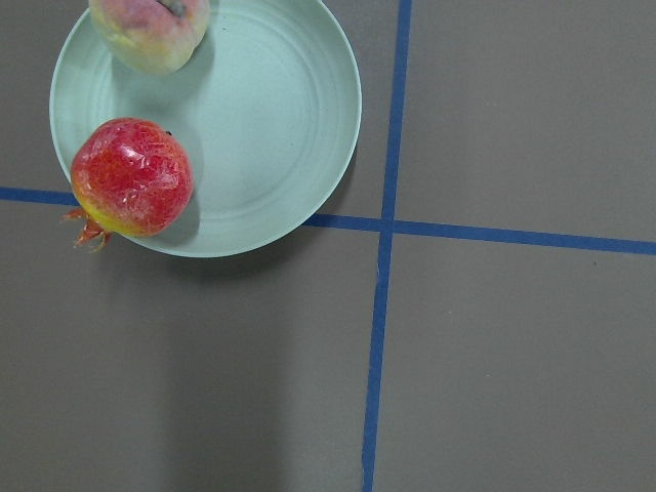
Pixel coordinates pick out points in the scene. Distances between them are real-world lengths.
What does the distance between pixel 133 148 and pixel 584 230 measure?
1.125ft

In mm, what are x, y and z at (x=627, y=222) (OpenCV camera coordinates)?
(241, -17, 380)

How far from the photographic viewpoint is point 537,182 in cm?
38.1

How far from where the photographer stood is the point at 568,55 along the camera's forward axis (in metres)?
0.387

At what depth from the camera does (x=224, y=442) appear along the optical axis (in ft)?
1.203

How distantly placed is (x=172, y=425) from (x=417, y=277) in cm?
22.4

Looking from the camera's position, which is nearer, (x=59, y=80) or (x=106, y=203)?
(x=106, y=203)

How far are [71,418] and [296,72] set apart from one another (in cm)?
32.4

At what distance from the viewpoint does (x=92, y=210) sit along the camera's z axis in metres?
0.306

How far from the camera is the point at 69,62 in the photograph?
0.353 m

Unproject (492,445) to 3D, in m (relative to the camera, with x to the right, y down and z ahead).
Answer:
(0.128, 0.157, 0.369)

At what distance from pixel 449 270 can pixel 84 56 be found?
12.82 inches

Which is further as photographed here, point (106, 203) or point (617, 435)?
point (617, 435)

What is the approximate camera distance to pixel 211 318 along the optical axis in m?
0.372

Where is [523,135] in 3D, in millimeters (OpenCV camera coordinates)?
(158, -88, 383)

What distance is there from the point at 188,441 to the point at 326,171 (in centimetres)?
23.4

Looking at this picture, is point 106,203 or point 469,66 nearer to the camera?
point 106,203

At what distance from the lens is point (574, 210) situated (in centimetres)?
38.0

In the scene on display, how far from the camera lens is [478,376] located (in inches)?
14.64

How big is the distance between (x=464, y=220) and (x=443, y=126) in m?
0.078

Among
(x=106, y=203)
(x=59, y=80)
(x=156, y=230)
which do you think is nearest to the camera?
(x=106, y=203)

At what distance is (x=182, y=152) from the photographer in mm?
331

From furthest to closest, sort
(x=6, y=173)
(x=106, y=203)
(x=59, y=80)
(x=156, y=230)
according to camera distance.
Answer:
(x=6, y=173)
(x=59, y=80)
(x=156, y=230)
(x=106, y=203)
